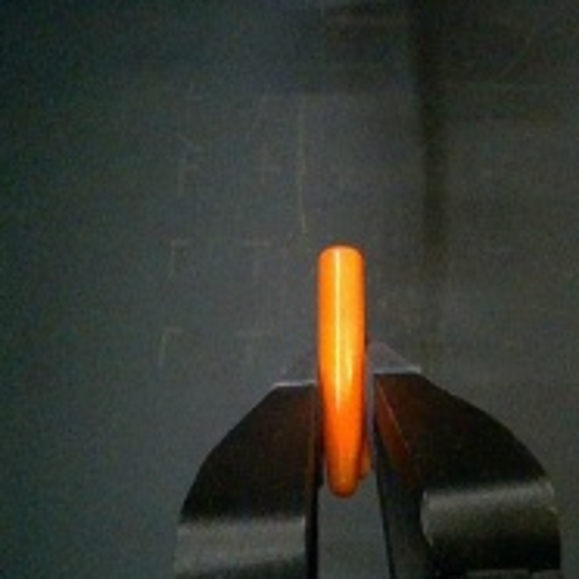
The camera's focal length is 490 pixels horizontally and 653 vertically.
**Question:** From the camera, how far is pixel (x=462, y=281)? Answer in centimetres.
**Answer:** 25.9 centimetres

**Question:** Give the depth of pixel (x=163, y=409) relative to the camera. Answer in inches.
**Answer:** 10.4 inches

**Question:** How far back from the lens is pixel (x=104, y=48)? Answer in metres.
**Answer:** 0.324 metres

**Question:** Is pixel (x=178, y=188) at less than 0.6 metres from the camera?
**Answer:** Yes

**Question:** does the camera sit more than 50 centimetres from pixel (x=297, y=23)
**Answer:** No

